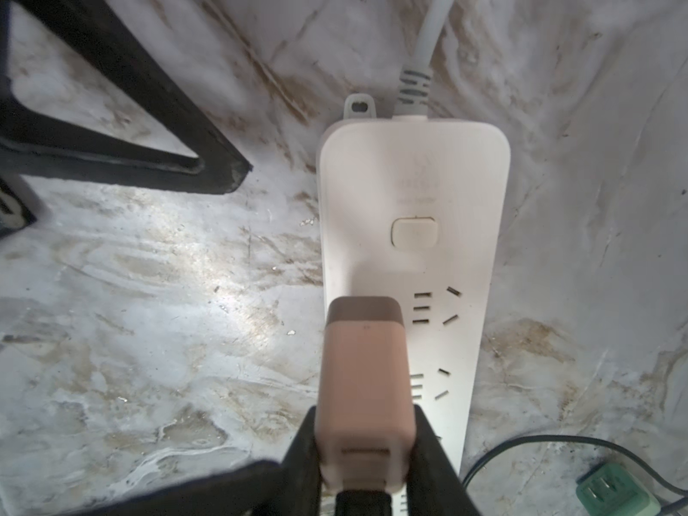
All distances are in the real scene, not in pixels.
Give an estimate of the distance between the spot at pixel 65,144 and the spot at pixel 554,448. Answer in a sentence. Measured point to point, the spot at pixel 65,144 and the spot at pixel 554,448 are 12.4 in apart.
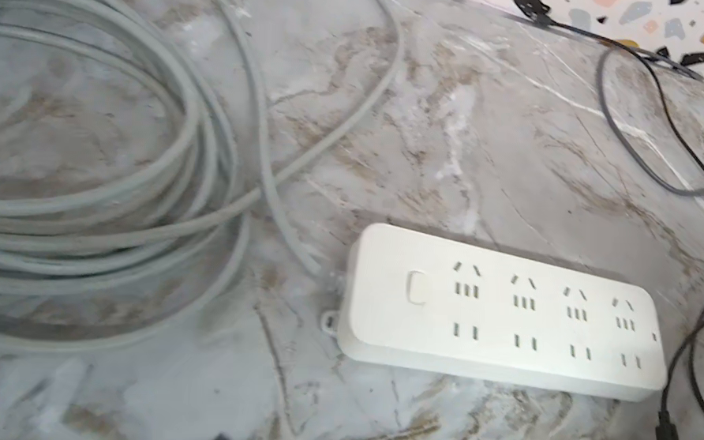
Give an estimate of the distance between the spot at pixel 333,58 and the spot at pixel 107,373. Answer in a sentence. Measured point to point, the spot at pixel 333,58 and the spot at pixel 107,373 are 9.8 in apart.
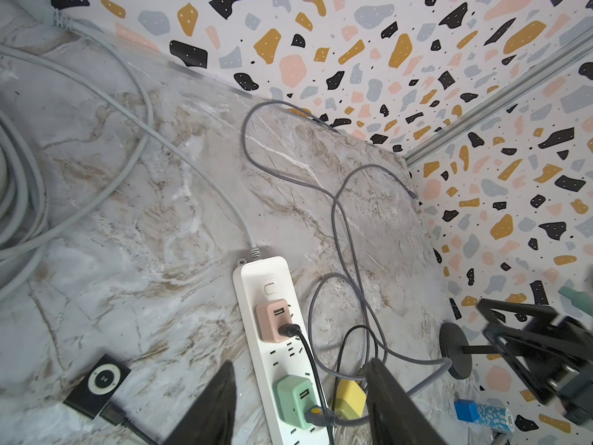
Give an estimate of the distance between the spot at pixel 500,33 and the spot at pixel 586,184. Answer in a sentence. Measured point to point, the spot at pixel 500,33 and the spot at pixel 586,184 are 13.7 in apart.
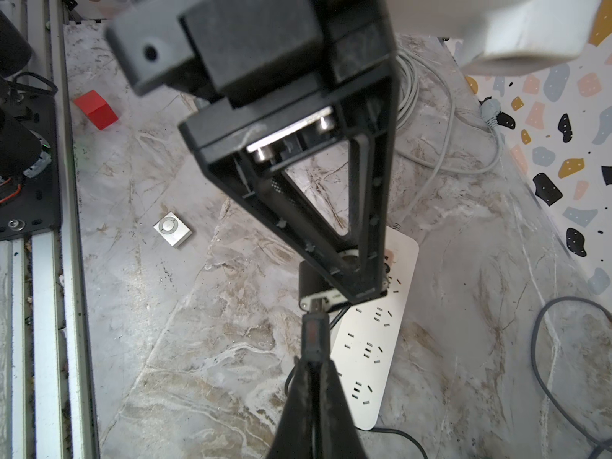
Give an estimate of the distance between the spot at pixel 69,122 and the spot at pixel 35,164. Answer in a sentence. Measured point to point, the spot at pixel 69,122 and the spot at pixel 35,164 are 3.3 in apart.
